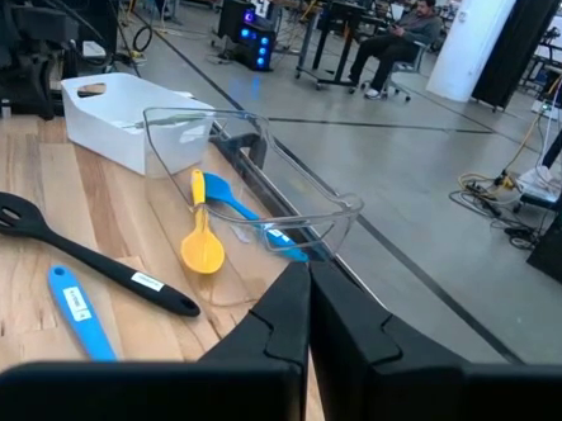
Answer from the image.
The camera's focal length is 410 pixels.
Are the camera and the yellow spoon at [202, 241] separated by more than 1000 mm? no
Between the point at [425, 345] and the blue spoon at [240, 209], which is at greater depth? the blue spoon at [240, 209]
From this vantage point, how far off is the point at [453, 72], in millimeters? 5490 mm
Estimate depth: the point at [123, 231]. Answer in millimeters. 450 mm
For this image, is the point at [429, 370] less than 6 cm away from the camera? yes
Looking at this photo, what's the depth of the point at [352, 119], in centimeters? 429.3 cm
